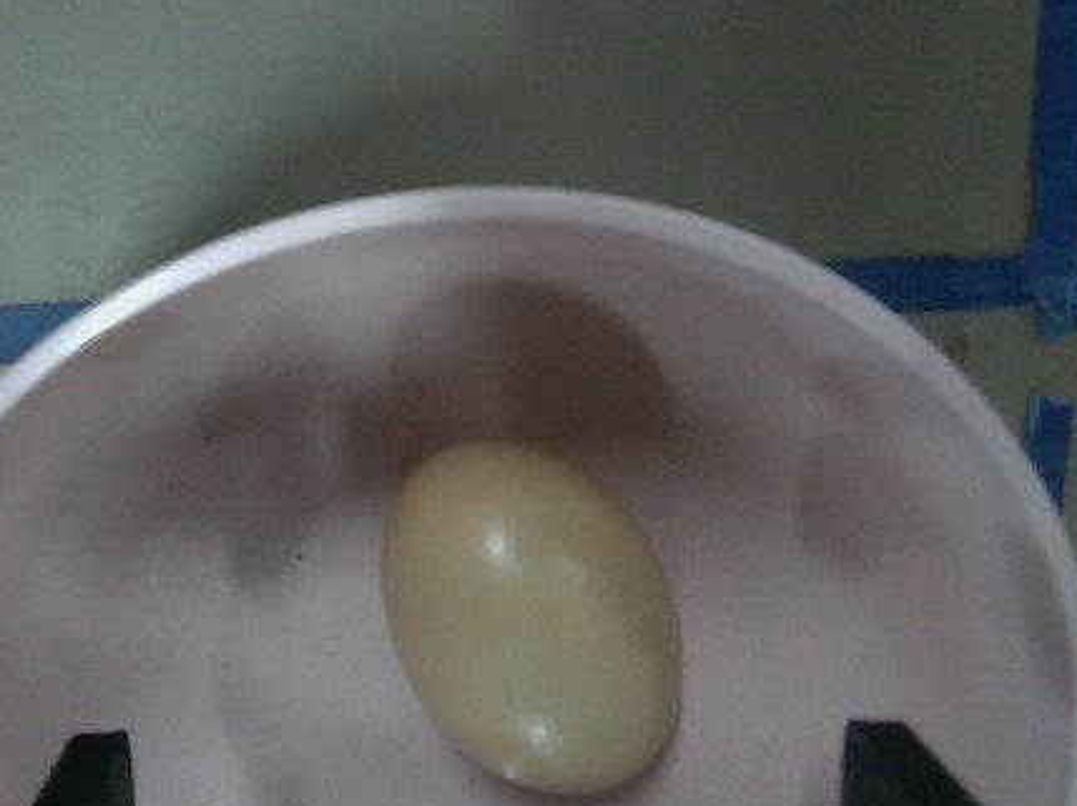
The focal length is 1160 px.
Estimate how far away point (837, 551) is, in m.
0.167
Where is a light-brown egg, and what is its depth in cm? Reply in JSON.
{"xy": [523, 586], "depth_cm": 16.5}
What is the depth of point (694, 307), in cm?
16.1
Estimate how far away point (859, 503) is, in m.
0.158
